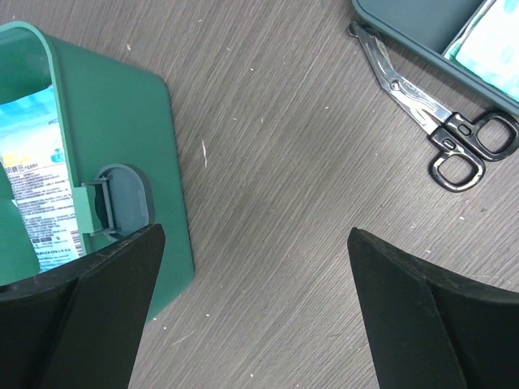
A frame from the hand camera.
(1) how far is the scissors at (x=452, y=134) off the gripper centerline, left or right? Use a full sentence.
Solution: The side-to-side move that centers the gripper on the scissors at (x=452, y=134) is 14.0 cm to the right.
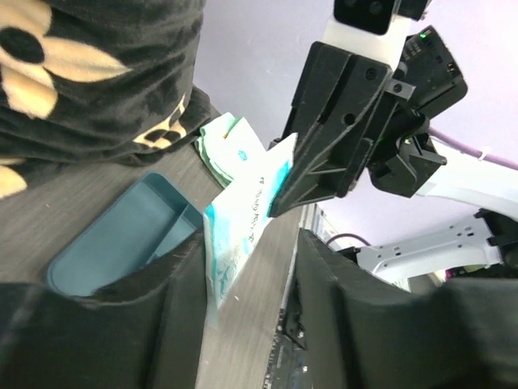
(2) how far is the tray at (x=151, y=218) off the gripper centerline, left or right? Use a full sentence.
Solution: The side-to-side move that centers the gripper on the tray at (x=151, y=218) is 15.0 cm to the left.
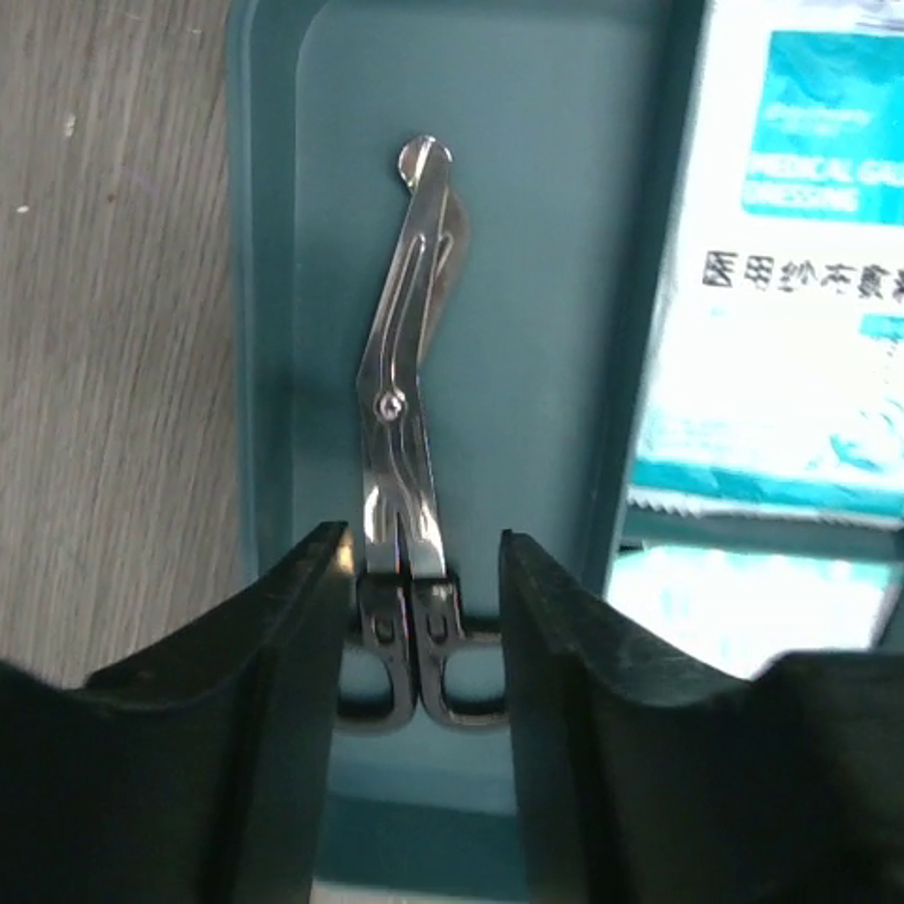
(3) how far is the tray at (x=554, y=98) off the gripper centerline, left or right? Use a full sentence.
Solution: The side-to-side move that centers the gripper on the tray at (x=554, y=98) is 2.6 cm to the right.
